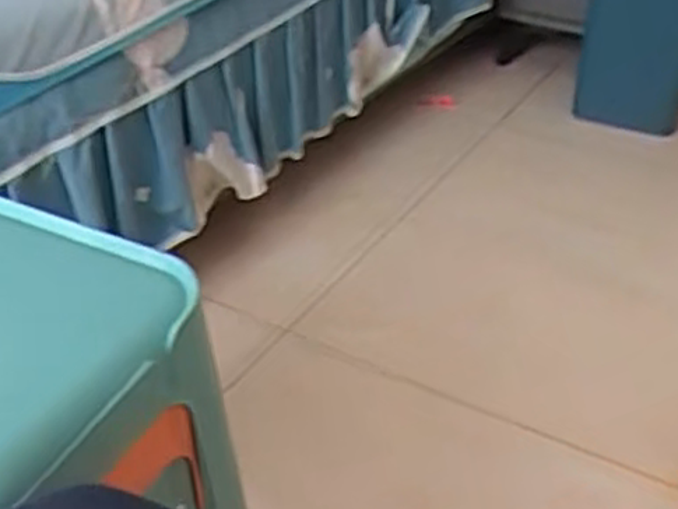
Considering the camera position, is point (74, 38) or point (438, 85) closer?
point (74, 38)

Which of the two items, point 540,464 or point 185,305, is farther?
point 540,464

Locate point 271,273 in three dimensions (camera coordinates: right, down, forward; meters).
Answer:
(-0.094, 0.026, 1.316)

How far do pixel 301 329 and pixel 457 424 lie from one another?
24.4 centimetres

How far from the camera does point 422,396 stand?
1169 mm

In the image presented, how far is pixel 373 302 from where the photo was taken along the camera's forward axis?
1.304 metres

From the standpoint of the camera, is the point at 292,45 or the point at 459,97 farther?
the point at 459,97

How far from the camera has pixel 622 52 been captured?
1695 mm

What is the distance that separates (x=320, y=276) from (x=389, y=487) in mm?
370

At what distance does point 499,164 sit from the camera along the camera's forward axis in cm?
163.0

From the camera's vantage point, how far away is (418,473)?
105.8cm

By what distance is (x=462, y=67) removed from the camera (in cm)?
180.7

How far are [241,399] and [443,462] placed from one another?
0.252 m

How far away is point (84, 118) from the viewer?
997 millimetres

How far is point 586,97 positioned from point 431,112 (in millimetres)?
281

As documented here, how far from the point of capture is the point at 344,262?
1.361 meters

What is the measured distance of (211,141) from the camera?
1.196 meters

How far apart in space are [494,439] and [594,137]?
78.7cm

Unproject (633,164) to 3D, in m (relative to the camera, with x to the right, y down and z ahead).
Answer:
(0.500, -0.154, 1.663)

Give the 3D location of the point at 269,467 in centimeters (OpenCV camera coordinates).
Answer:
(-7.8, 23.7, 105.4)

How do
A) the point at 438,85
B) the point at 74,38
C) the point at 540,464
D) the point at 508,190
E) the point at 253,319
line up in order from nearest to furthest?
the point at 74,38 → the point at 540,464 → the point at 253,319 → the point at 508,190 → the point at 438,85

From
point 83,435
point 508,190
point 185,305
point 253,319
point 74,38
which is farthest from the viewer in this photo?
point 508,190

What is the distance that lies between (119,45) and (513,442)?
24.55 inches
